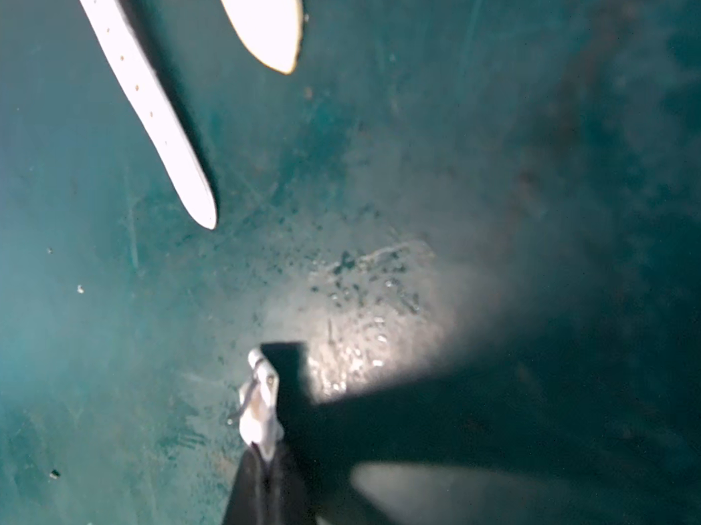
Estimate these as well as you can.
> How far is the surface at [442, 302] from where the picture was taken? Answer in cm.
8.0 cm
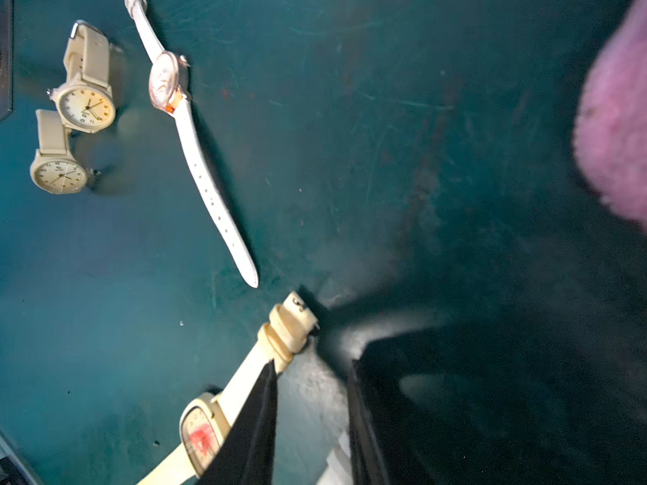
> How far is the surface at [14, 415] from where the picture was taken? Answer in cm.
33.4 cm
